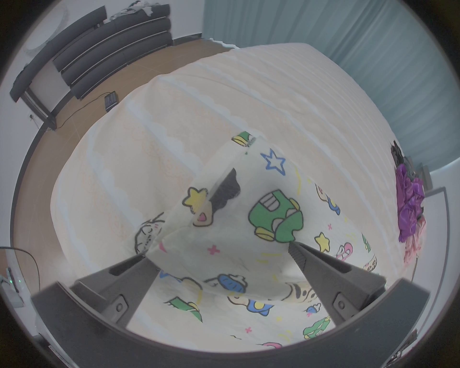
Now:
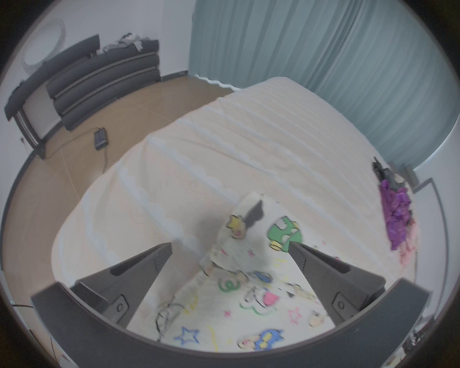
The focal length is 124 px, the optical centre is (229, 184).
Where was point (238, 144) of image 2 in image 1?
[250, 83]
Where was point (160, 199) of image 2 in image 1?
[164, 120]
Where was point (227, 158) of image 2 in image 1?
[237, 92]
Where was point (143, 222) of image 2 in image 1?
[143, 140]
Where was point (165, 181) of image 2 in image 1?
[171, 106]
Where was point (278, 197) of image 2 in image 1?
[291, 134]
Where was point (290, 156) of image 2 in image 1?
[306, 103]
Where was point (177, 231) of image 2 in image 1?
[176, 148]
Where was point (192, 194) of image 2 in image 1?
[197, 117]
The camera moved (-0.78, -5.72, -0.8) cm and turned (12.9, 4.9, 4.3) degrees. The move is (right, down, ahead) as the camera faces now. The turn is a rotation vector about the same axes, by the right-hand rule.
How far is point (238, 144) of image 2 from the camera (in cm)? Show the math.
Same point in image 1: (250, 83)
Lens distortion: too large to triangulate
Depth: about 21.7 cm
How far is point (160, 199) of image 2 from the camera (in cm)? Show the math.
Same point in image 1: (164, 120)
Lens distortion: too large to triangulate
Depth: about 14.0 cm
